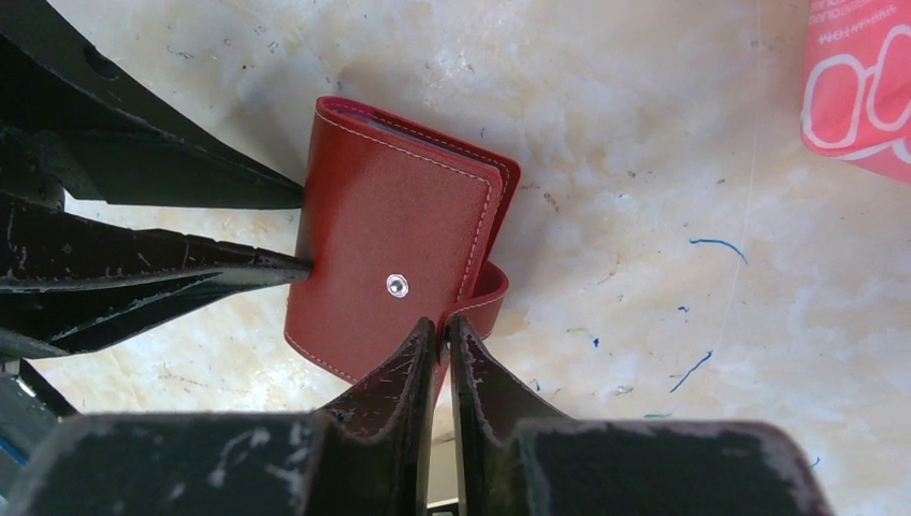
### Please estimate the fingertips' distance from the card holder seen at (409, 192). Report lengths in centimetres. Use a full sentence.
The Euclidean distance from the gripper fingertips to the card holder seen at (409, 192) is 4.4 cm.

### Is the gripper pointing at the small silvery snap seen at (396, 284) tightly enough, meaning within 3 cm? Return a boolean.
true

### Distance the end effector must still advance to draw level with the small silvery snap seen at (396, 284)? Report lengths in centimetres. Use a full sentence.
For the fingertips to be even with the small silvery snap seen at (396, 284), the arm must advance 2.0 cm.

